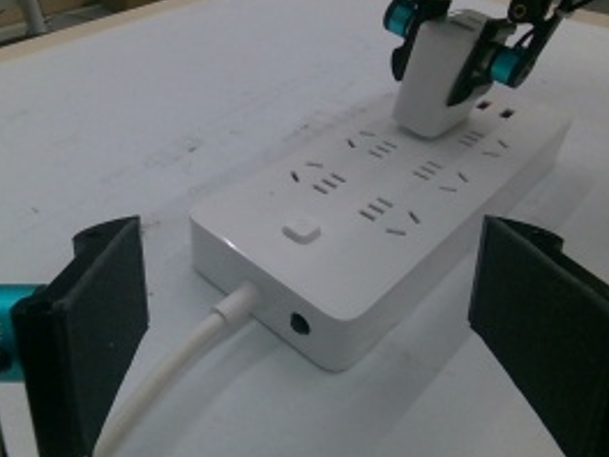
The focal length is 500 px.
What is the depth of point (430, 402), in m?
0.177
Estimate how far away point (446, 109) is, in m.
0.241
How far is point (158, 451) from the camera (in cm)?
16.1
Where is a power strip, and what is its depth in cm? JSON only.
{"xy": [344, 227], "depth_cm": 20.1}
